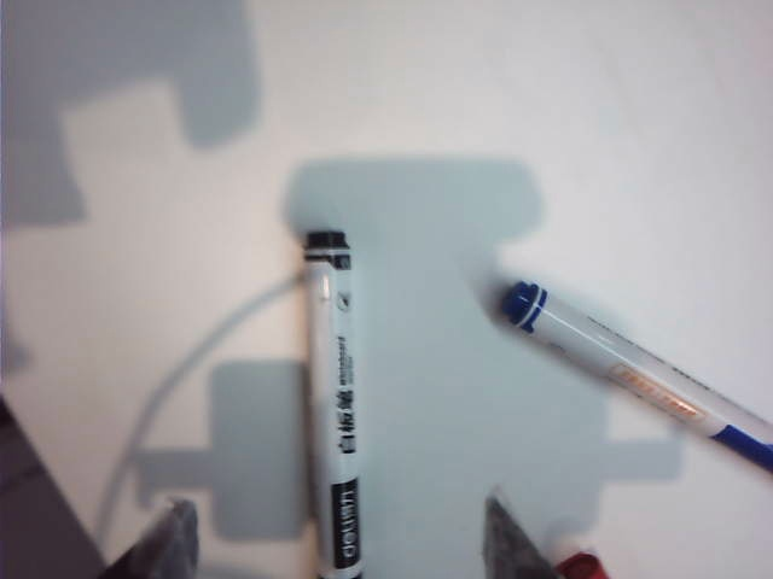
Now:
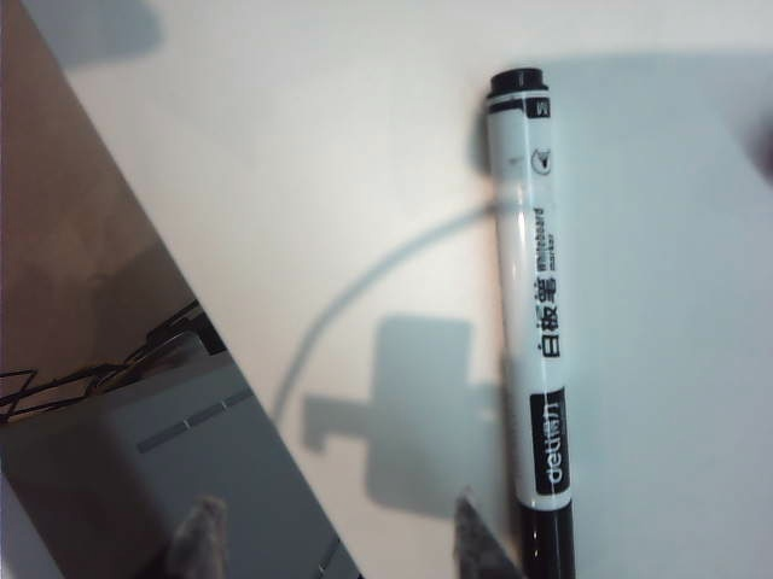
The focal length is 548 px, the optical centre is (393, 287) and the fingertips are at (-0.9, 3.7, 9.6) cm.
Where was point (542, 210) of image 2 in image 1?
[344, 338]
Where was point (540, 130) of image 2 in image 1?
[343, 279]
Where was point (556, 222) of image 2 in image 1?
[354, 347]
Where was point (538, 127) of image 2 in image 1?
[342, 276]
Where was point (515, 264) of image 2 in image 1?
[322, 378]
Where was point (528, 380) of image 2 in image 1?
[330, 472]
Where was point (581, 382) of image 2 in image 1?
[371, 470]
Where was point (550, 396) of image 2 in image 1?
[347, 484]
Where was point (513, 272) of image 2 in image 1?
[321, 383]
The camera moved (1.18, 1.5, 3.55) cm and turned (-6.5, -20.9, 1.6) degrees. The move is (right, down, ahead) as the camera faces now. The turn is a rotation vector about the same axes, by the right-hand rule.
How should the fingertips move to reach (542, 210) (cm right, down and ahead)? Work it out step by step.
Match in image 1: (344, 338)
Lens distortion: small
Corrected for the turn = (344, 338) rotated by (6.5, 20.9, -1.6) degrees = (549, 274)
Shift in y = 274 - 210 = 64 px
Pixels from centre = 274 - 287 = -13 px
Depth = (focal length * move down - pixels from centre * move ahead) / shift = (548 * 1.5 - (-13) * 3.55) / 64 = (822 - (-46.15)) / 64 = 868.15 / 64 = 13.6 cm
Right of the camera = (x - centre x) * depth / focal length = (542 - 393) * 13.6 / 548 = 3.7 cm
Down from the camera = (y - centre y) * depth / focal length = (210 - 287) * 13.6 / 548 = -1.9 cm
Offset = (right, down, depth) - fingertips = (3.7, -1.9, 13.6) - (-0.9, 3.7, 9.6) = (4.6, -5.6, 4.0) cm
If I closed now, would that point be between the fingertips? no
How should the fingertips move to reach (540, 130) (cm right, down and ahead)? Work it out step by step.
Match in image 1: (343, 279)
Lens distortion: small
Corrected for the turn = (343, 279) rotated by (6.5, 20.9, -1.6) degrees = (546, 213)
Shift in y = 213 - 130 = 83 px
Pixels from centre = 213 - 287 = -74 px
Depth = (focal length * move down - pixels from centre * move ahead) / shift = (548 * 1.5 - (-74) * 3.55) / 83 = (822 - (-262.7)) / 83 = 1084.7 / 83 = 13.1 cm
Right of the camera = (x - centre x) * depth / focal length = (540 - 393) * 13.1 / 548 = 3.5 cm
Down from the camera = (y - centre y) * depth / focal length = (130 - 287) * 13.1 / 548 = -3.8 cm
Offset = (right, down, depth) - fingertips = (3.5, -3.8, 13.1) - (-0.9, 3.7, 9.6) = (4.4, -7.5, 3.5) cm
If I closed now, would that point be between the fingertips? no
